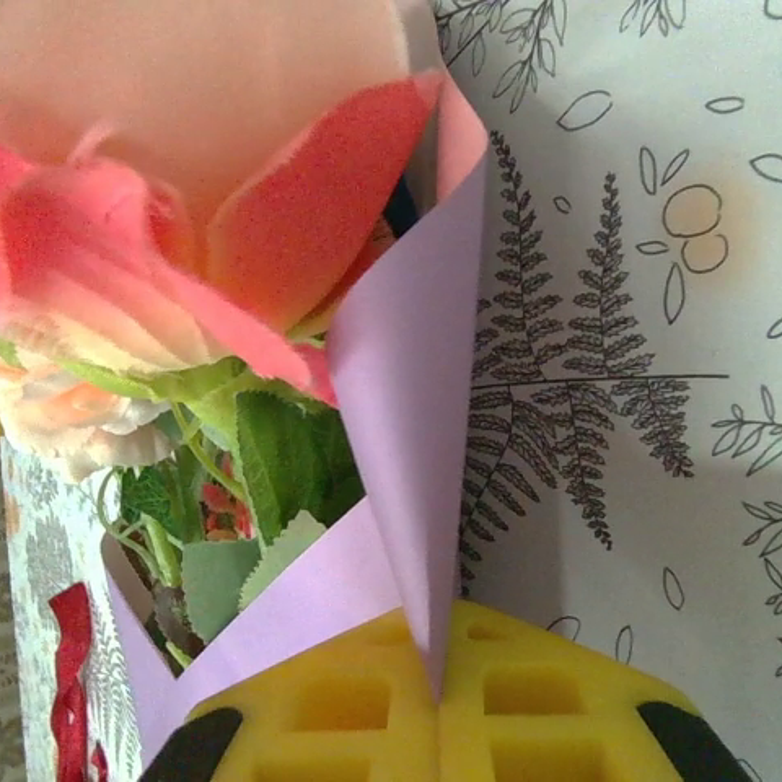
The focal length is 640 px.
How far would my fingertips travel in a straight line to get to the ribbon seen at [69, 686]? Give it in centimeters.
Distance is 38.0 centimeters.
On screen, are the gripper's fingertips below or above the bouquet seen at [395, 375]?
The gripper's fingertips appear below the bouquet seen at [395, 375] in the image.
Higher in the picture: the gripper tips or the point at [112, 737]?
In the picture, the gripper tips appear higher than the point at [112, 737].
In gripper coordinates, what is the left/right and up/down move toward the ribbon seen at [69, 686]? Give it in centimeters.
Shift 21.4 centimeters left and 24.6 centimeters down.
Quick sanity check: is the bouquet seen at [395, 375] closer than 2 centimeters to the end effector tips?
No.
